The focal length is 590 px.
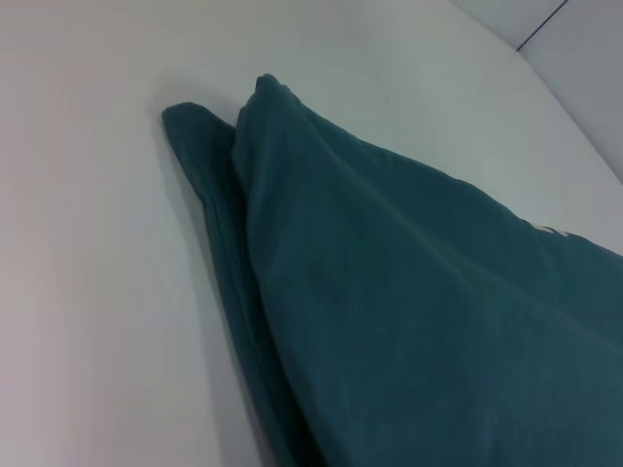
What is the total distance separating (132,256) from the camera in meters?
0.220

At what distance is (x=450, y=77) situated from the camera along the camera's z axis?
2.340 feet

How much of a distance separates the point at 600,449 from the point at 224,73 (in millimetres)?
312

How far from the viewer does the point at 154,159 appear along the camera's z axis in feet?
0.868

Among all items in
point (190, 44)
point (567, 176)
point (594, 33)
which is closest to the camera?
point (190, 44)

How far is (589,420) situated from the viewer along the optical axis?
0.359 m

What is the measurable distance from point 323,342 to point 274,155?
3.48 inches

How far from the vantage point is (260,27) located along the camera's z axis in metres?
0.441

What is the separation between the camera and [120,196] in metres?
0.236

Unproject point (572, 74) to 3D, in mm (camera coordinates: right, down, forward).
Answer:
(491, -300, 1100)

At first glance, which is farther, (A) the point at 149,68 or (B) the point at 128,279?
(A) the point at 149,68

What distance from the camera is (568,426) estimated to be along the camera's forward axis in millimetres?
336

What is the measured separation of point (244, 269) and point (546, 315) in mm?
253

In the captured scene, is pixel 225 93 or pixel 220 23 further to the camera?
pixel 220 23

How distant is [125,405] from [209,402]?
0.031 metres

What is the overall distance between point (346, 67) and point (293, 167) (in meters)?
0.257

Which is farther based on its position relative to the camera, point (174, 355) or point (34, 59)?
point (34, 59)

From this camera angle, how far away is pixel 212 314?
0.227 m

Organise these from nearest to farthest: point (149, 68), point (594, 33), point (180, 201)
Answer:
point (180, 201) < point (149, 68) < point (594, 33)

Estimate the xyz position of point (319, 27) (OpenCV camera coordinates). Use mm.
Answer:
(13, -186, 527)

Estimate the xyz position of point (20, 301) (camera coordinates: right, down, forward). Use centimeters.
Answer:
(-8.6, 1.9, 18.1)

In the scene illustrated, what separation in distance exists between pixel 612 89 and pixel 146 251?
1.037 meters

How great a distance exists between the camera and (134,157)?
10.13 inches
